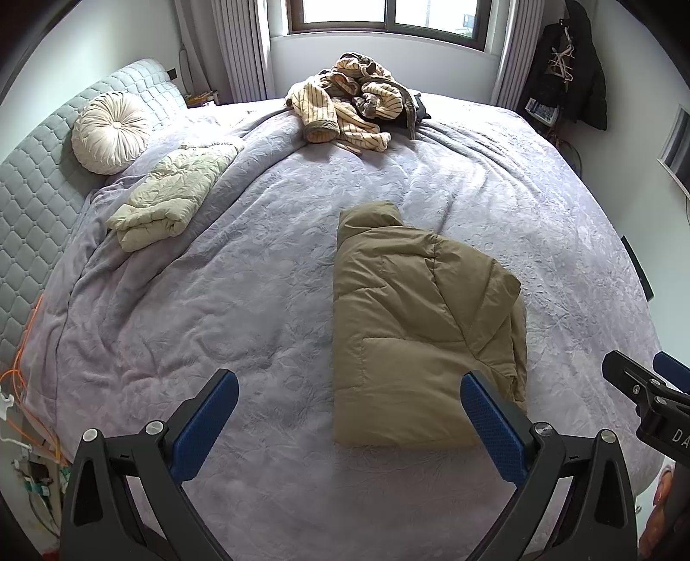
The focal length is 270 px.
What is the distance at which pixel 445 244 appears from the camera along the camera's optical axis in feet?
1.19

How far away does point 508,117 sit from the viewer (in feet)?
3.43

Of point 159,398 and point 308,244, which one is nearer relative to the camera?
point 159,398

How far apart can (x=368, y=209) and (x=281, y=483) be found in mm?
450

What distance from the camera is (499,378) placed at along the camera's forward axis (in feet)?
1.00

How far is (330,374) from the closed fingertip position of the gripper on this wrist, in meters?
0.29

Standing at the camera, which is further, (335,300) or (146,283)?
(146,283)

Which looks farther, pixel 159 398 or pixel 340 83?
pixel 340 83

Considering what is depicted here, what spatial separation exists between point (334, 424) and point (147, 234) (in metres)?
0.56

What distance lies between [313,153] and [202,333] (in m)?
0.67

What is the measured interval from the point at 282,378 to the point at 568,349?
1.882ft

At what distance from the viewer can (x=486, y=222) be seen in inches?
23.91

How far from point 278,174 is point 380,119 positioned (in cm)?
46.4

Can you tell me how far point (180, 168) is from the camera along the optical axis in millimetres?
635

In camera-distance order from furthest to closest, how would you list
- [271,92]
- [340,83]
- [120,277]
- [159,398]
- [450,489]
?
[271,92]
[340,83]
[120,277]
[159,398]
[450,489]

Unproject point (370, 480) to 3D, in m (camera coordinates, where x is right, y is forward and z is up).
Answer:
(0.035, 0.316, -0.268)

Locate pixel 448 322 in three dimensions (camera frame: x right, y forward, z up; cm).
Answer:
(13.2, 32.5, -3.6)

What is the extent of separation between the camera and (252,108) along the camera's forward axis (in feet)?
3.63

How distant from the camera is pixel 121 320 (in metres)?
0.44

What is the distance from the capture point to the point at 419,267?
352mm

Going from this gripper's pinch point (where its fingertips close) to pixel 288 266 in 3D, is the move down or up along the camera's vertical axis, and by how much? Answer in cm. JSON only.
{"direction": "up", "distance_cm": 9.0}

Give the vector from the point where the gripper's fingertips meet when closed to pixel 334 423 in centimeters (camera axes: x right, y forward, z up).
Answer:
(-1.5, 17.3, -12.5)

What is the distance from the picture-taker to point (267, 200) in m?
0.65

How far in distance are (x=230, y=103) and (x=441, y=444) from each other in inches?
88.16

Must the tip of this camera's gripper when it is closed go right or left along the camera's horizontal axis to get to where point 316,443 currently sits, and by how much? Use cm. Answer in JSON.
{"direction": "left", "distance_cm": 4.4}

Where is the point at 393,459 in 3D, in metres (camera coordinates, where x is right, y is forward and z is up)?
(0.068, 0.334, -0.242)

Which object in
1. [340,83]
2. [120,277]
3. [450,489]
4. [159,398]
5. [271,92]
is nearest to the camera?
[450,489]
